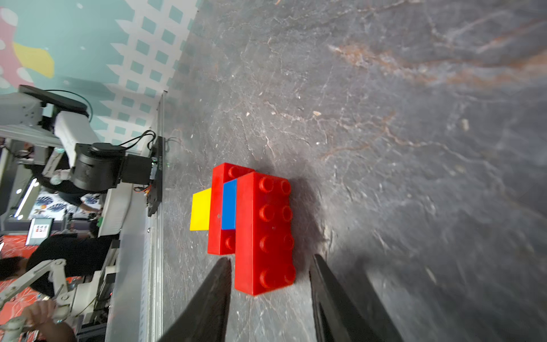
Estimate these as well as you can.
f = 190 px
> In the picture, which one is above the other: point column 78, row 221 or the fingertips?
point column 78, row 221
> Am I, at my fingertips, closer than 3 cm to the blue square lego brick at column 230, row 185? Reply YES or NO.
NO
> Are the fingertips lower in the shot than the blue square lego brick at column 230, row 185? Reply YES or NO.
YES
